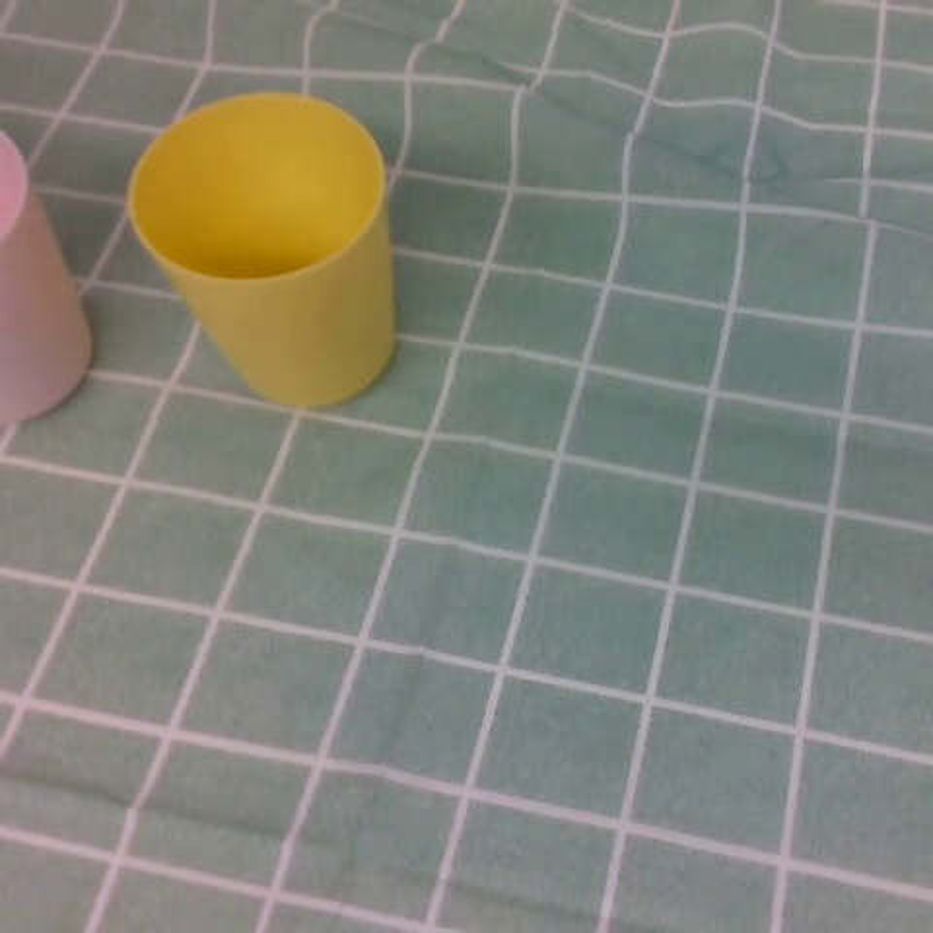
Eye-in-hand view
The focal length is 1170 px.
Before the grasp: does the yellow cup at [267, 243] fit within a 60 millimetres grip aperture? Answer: No
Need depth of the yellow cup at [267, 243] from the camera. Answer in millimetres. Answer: 419 millimetres
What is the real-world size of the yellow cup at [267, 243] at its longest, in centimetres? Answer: 10.4 centimetres
